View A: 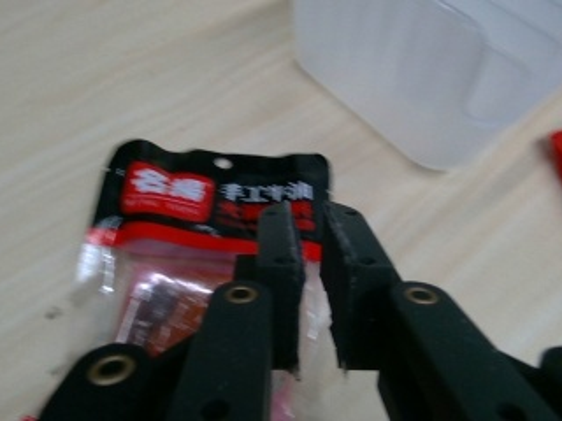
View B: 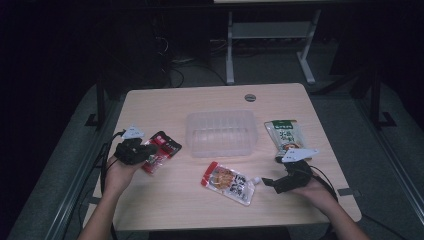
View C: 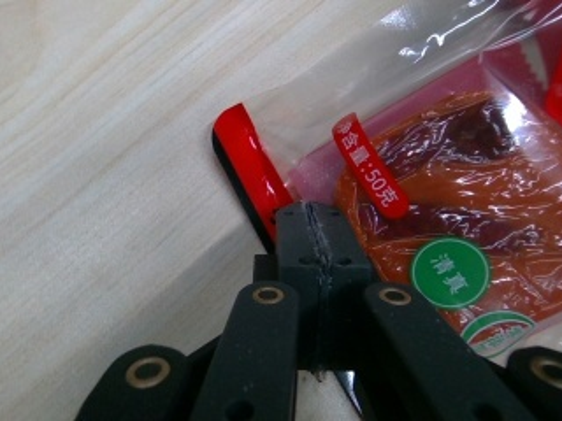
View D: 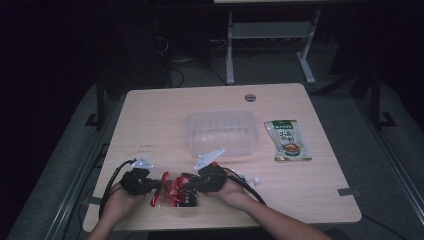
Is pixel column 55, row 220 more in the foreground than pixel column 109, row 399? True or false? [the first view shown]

False

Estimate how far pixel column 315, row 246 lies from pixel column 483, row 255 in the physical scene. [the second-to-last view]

44 millimetres

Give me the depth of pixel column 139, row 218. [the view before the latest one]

112 millimetres

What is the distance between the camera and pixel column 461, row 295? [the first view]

182 millimetres

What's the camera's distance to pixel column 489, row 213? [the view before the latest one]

95 millimetres

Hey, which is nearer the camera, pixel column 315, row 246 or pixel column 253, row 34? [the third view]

Pixel column 315, row 246

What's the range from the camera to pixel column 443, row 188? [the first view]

210 millimetres

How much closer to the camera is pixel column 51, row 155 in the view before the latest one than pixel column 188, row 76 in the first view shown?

131 millimetres

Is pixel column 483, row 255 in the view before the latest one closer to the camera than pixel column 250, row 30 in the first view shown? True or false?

True

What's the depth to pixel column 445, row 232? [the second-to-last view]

95 millimetres

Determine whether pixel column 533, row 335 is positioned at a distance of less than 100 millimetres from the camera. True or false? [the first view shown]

False

